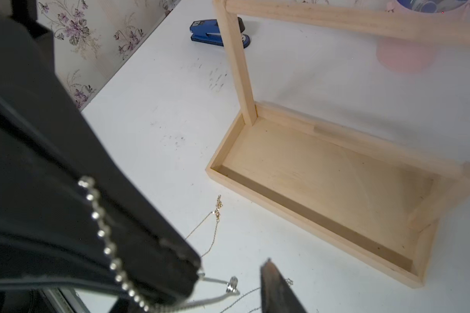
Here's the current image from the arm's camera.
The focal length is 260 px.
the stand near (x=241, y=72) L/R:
right
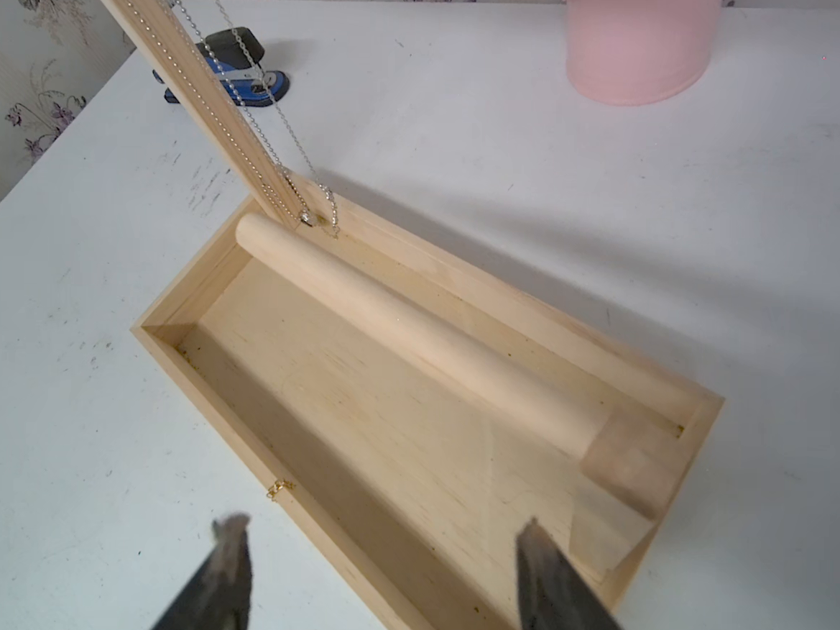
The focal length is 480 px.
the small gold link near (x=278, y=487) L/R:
left
